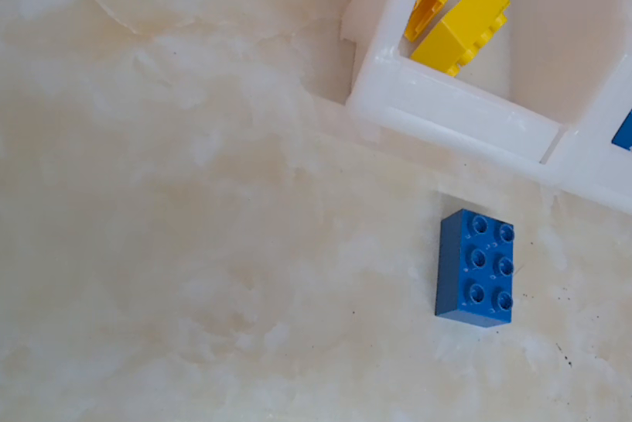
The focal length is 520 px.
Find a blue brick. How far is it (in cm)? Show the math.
Pixel: (475, 257)
Edge pixels: (473, 324), (480, 213)
Span in the image = √((480 - 473)² + (324 - 213)²) = 111 px
Physical span ≈ 5.1 cm
Distance = focal length · physical span / span in the image = 520 · 5.1 / 111 = 23.9 cm
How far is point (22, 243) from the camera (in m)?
0.190
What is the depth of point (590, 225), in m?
0.316
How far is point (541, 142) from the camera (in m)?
0.255
